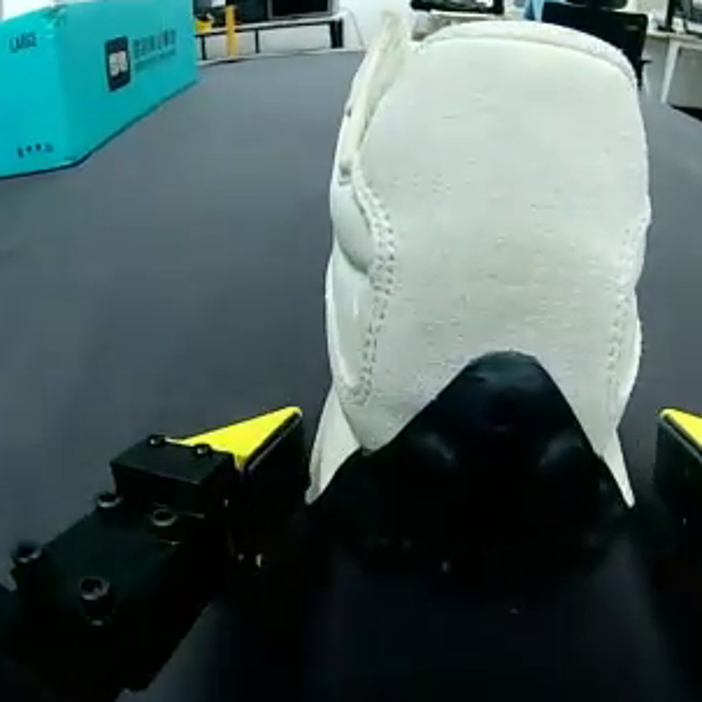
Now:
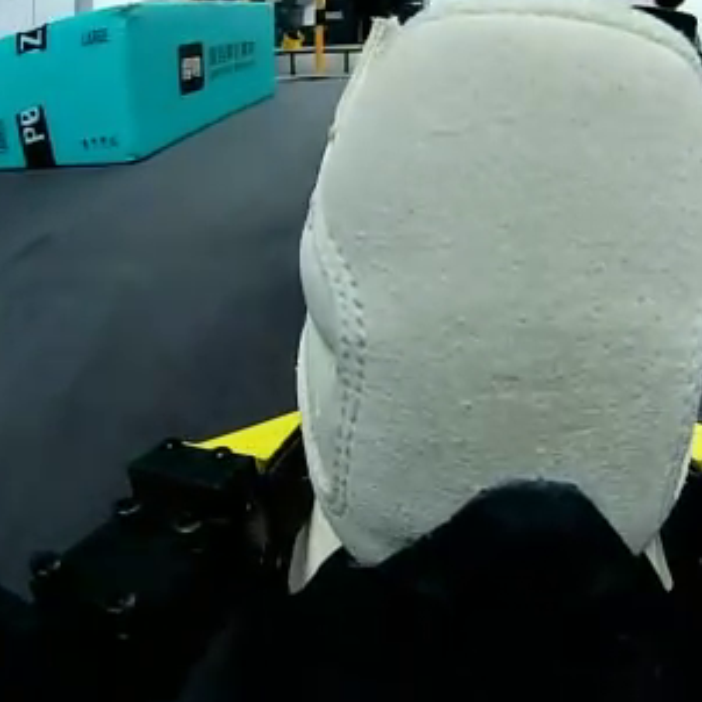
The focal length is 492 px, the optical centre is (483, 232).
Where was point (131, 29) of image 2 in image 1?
[59, 29]
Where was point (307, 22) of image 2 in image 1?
[217, 3]
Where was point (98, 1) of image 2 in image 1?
[10, 2]
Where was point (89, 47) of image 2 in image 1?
[18, 53]
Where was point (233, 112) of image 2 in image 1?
[159, 103]
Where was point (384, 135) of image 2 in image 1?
[417, 138]
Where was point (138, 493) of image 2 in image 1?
on the gripper
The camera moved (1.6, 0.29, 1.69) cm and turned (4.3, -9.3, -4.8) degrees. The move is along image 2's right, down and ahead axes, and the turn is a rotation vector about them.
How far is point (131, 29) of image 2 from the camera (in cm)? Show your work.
Match in image 1: (59, 29)
Lens distortion: too large to triangulate
Depth by eye ≈ 34.4 cm
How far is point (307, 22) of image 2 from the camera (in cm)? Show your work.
Match in image 1: (217, 3)
Lens distortion: too large to triangulate
Depth by eye ≈ 254.9 cm
